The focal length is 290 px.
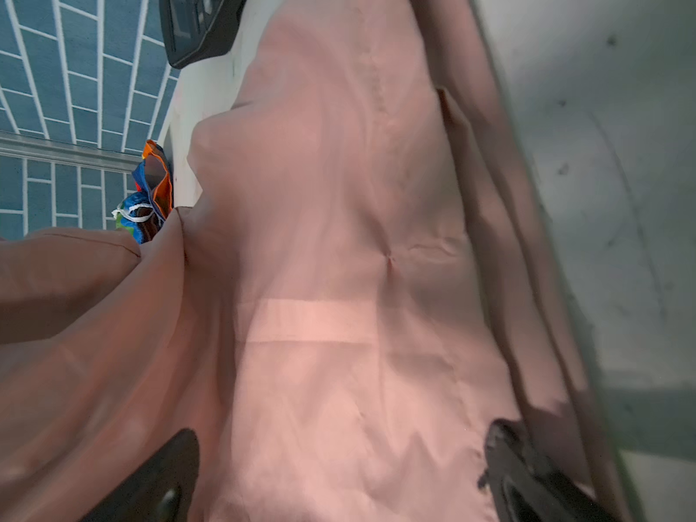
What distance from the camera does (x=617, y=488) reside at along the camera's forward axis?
0.245 ft

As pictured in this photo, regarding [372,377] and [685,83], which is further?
[372,377]

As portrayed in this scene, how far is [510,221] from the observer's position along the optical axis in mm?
92

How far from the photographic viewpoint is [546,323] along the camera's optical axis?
86mm

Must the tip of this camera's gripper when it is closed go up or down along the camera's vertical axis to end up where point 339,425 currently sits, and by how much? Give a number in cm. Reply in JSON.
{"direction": "down", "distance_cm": 2.0}

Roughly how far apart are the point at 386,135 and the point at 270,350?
12.3 centimetres

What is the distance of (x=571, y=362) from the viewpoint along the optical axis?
8.2 cm

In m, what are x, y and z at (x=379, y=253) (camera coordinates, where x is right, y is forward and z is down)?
(0.013, 0.121, -0.002)

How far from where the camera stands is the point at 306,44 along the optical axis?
148 mm

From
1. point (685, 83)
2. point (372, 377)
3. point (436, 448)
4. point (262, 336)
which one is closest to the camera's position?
point (685, 83)

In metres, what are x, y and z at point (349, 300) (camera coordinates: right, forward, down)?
(0.001, 0.133, 0.017)

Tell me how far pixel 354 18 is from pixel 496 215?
0.310 ft

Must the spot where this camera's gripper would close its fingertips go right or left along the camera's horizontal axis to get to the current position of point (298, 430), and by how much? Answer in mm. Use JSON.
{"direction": "left", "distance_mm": 22}

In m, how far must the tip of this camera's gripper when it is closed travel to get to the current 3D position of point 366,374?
0.037

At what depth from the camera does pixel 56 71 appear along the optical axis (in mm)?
425

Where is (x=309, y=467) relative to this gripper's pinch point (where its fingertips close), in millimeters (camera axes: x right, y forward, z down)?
(-16, 57, 48)

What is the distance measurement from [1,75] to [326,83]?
0.595 metres

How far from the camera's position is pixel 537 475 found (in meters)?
0.071

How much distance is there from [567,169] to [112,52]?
22.23 inches

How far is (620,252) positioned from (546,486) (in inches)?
2.20

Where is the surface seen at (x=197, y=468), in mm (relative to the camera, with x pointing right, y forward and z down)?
(-48, 89, 62)

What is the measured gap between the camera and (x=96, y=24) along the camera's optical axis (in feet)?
1.199

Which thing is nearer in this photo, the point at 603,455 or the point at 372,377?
the point at 603,455

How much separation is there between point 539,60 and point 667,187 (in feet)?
0.152

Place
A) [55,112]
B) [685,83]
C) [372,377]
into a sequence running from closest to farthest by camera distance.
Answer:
1. [685,83]
2. [372,377]
3. [55,112]

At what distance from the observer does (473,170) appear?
0.098m
